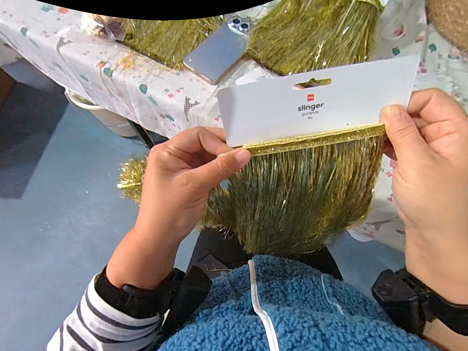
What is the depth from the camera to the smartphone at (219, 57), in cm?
41.6
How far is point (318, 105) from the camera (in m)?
0.197
